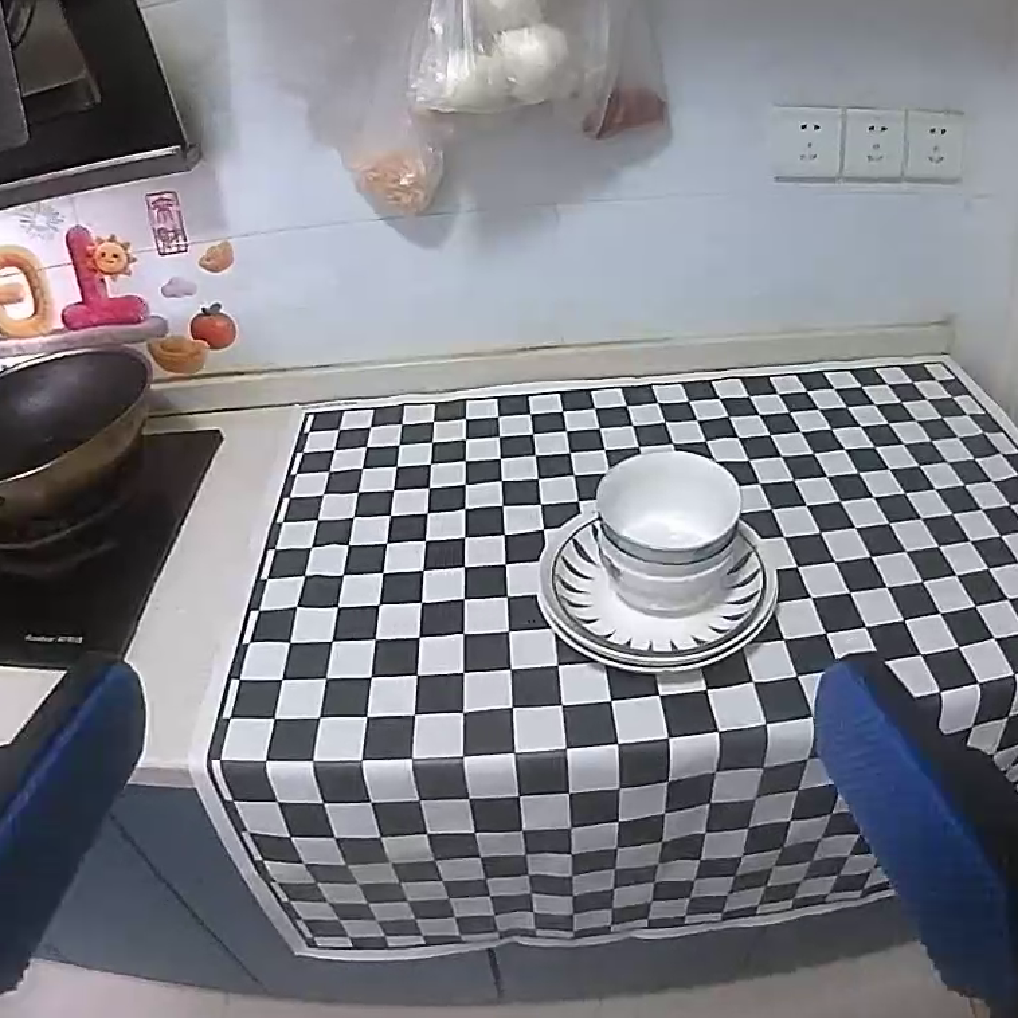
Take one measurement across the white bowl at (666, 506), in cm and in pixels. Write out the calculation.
True span ≈ 11.4 cm
Edge pixels: (595, 499), (737, 516)
Span in the image = √((737 - 595)² + (516 - 499)²) = 143 px
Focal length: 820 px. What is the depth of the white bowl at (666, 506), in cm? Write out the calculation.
Depth = focal length · true span / span in the image = 820 · 11.4 / 143 = 65.4 cm
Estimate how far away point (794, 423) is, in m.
0.90
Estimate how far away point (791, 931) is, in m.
0.87
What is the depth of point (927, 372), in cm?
96.0
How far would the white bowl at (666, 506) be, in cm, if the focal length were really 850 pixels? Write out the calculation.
Depth = focal length · true span / span in the image = 850 · 11.4 / 143 = 67.8 cm
